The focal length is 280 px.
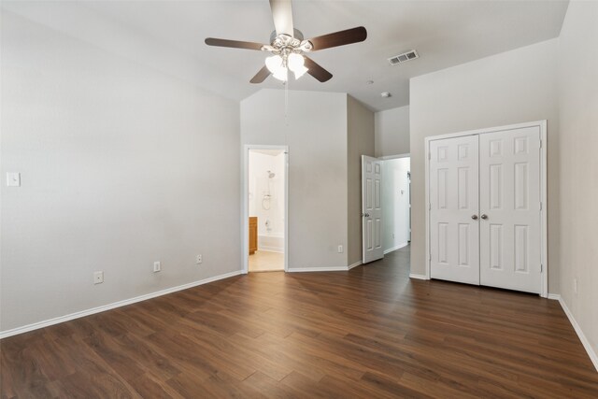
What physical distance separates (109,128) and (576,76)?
15.4 feet

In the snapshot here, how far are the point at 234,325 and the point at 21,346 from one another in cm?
175

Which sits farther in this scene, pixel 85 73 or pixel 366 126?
pixel 366 126

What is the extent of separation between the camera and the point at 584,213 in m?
2.24

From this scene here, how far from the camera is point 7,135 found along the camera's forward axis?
248cm

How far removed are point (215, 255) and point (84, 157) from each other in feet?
6.96

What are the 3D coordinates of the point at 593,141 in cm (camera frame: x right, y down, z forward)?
(216, -43, 203)

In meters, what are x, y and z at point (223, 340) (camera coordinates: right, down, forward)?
(-0.64, 1.21, 2.37)

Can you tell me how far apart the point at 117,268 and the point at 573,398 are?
4.05m

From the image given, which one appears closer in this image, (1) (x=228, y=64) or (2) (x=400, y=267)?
(1) (x=228, y=64)

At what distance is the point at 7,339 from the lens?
2426 mm

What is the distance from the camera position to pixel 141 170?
3.42m

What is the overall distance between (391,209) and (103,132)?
5.74m

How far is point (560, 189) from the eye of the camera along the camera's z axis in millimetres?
3160

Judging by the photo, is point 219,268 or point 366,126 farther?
point 366,126

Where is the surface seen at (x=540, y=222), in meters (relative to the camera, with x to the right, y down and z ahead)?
(2.92, 0.28, 3.34)

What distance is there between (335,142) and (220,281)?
9.76 feet

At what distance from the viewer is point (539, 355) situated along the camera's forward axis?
2.07 m

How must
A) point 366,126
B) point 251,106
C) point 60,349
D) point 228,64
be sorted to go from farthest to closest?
point 366,126 > point 251,106 > point 228,64 > point 60,349

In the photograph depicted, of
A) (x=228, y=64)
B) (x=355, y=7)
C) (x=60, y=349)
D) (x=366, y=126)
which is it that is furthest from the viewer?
(x=366, y=126)

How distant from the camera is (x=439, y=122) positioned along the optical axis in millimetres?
4039

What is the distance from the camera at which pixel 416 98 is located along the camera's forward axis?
166 inches

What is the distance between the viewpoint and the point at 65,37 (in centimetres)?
281
